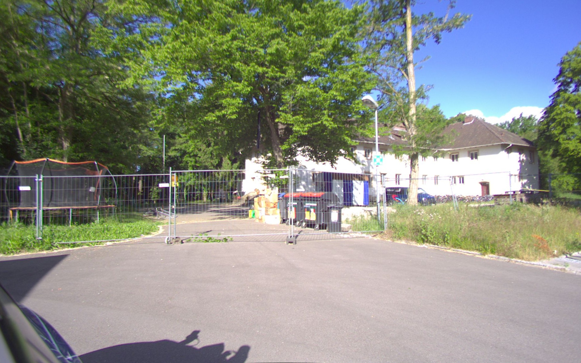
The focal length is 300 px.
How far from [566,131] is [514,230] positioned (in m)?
43.3

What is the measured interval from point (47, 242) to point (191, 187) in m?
48.3

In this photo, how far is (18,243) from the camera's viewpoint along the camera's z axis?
7641mm

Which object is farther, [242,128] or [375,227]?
[242,128]

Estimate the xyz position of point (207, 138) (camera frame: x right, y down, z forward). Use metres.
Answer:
(-4.66, -2.43, 17.94)

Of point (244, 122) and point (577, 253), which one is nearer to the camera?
point (577, 253)

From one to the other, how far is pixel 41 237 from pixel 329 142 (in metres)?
13.2

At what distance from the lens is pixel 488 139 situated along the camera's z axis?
3989 centimetres

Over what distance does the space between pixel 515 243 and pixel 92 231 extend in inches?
471

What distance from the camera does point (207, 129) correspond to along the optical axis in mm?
17458

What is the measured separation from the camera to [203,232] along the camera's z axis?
437 inches

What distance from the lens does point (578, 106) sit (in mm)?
32635

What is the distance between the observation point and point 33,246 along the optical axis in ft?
25.7

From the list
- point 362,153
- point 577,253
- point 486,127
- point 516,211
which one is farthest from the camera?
point 486,127

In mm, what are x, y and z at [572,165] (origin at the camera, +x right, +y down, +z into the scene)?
(32577, -1601, 34345)

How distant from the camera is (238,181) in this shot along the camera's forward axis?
4386 cm

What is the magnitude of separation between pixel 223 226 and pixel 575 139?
40.3m

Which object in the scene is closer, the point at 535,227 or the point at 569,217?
the point at 535,227

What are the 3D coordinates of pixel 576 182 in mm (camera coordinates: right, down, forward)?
(32314, 265, 33635)

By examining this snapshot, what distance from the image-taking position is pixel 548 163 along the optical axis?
5163 cm

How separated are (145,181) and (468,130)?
72574mm

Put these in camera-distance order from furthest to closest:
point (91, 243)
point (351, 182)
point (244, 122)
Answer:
1. point (351, 182)
2. point (244, 122)
3. point (91, 243)

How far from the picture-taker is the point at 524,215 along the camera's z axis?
8.87m
